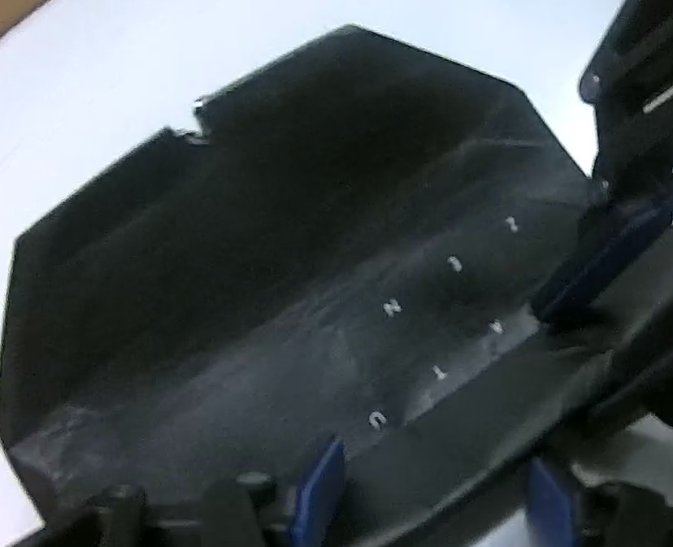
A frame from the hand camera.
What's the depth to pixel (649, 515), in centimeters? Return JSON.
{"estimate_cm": 7.7}
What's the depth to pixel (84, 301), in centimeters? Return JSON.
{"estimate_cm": 19.8}
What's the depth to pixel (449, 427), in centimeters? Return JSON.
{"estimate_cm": 14.1}
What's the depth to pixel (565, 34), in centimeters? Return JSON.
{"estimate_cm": 24.5}
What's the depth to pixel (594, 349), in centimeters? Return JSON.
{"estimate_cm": 14.0}
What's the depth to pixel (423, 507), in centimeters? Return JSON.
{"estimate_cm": 12.7}
